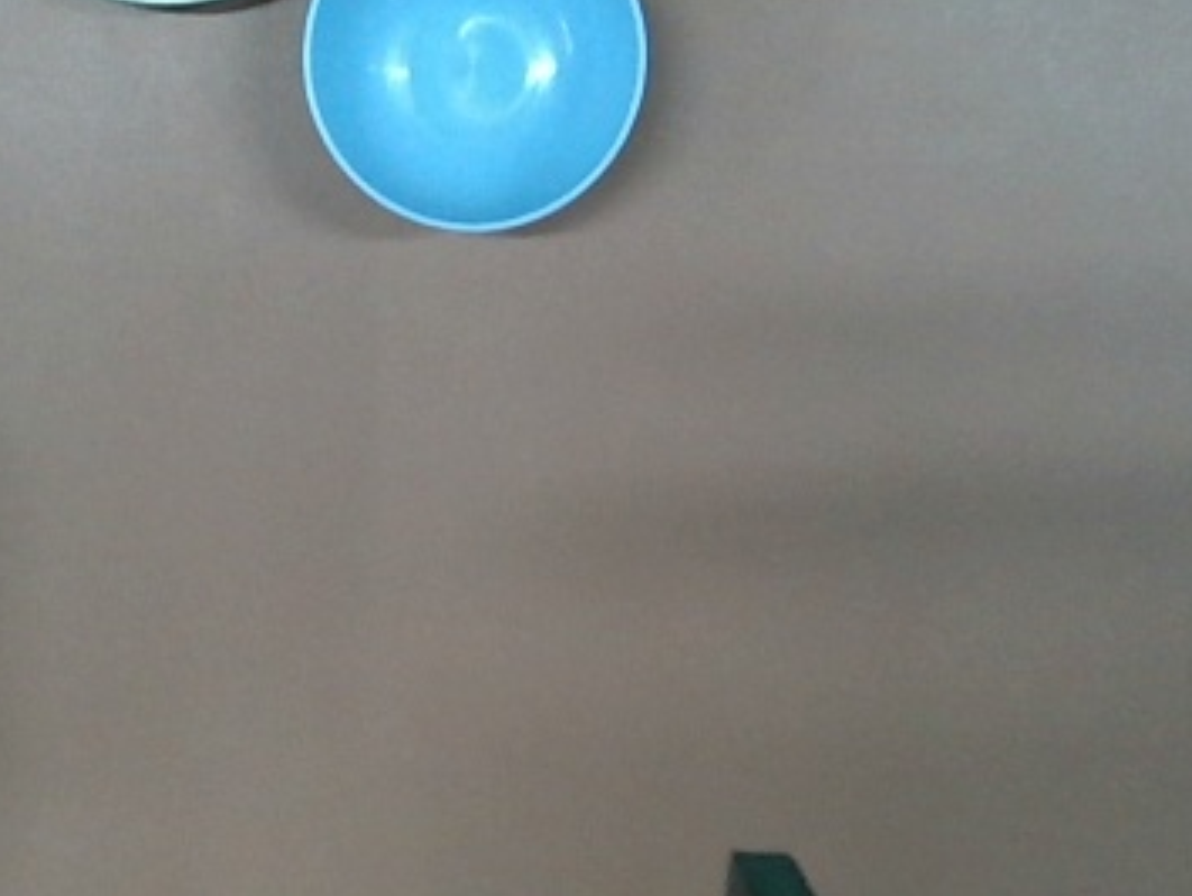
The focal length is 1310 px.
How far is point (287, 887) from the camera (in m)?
0.650
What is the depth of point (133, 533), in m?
0.612
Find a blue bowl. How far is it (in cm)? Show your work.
Pixel: (476, 25)
Opposite edges: (304, 57), (644, 57)
Size in pixels = 644 - 304 = 340 px
Physical size: about 13.7 cm
Depth = focal length * physical size / size in pixels = 1310 * 13.7 / 340 = 52.8 cm
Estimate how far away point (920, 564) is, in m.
0.611
